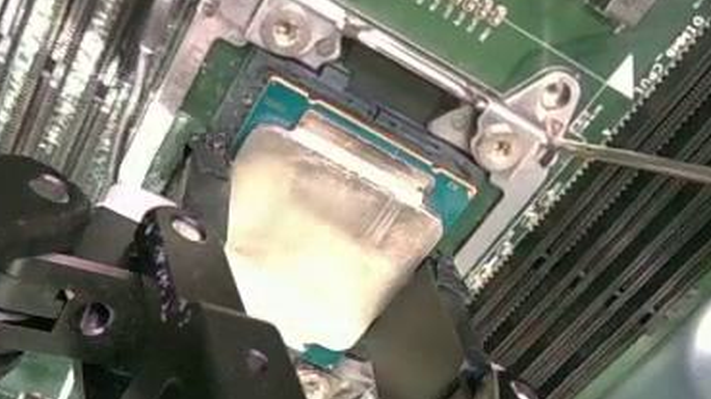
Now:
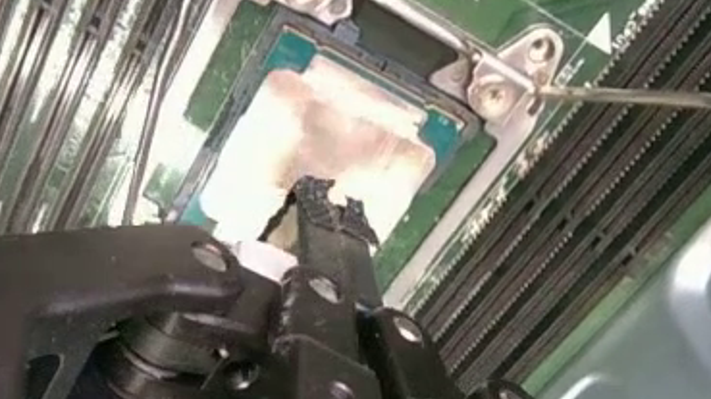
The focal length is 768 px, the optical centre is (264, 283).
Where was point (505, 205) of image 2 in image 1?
[512, 259]
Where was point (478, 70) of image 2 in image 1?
[484, 119]
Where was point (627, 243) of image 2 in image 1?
[645, 302]
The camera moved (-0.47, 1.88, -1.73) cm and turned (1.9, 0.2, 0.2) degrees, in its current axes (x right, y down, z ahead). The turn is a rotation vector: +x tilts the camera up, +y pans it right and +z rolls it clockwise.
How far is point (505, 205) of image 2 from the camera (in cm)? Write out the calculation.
In image 1: (512, 259)
Lens distortion: small
Without the rotation = (512, 259) rotated by (-1.9, -0.2, -0.2) degrees = (509, 284)
Shift in y = 284 - 205 = 79 px
Pixels from centre = 284 - 283 = 1 px
Depth = (focal length · move down - pixels from centre · move ahead) / shift = (768 · 1.88 - 1 · (-1.73)) / 79 = (1443.84 - (-1.73)) / 79 = 1445.57 / 79 = 18.3 cm
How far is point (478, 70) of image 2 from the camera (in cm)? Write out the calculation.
In image 1: (484, 119)
Lens distortion: small
Without the rotation = (484, 119) rotated by (-1.9, -0.2, -0.2) degrees = (479, 145)
Shift in y = 145 - 70 = 75 px
Pixels from centre = 145 - 283 = -138 px
Depth = (focal length · move down - pixels from centre · move ahead) / shift = (768 · 1.88 - (-138) · (-1.73)) / 75 = (1443.84 - 238.74) / 75 = 1205.1 / 75 = 16.1 cm
